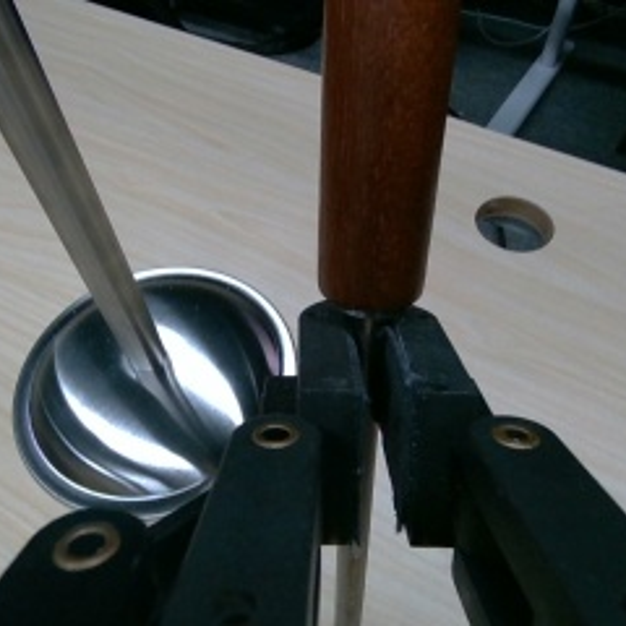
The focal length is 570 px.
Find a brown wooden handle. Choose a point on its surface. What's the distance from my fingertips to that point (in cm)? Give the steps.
Where the fingertips would meet: at (359, 345), depth ≈ 11.2 cm
Brown wooden handle: at (389, 37), depth ≈ 7.4 cm
Ahead = object depth - fingertip depth = 7.4 - 11.2 = -3.8 cm
Right of the fingertips ≈ 0.1 cm
Down from the fingertips ≈ -4.3 cm
Distance = √(ahead² + right² + down²) = √((-3.8)² + 0.1² + (-4.3)²) = 5.7 cm
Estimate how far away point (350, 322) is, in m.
0.096
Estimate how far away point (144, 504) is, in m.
0.260
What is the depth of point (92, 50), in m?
0.496
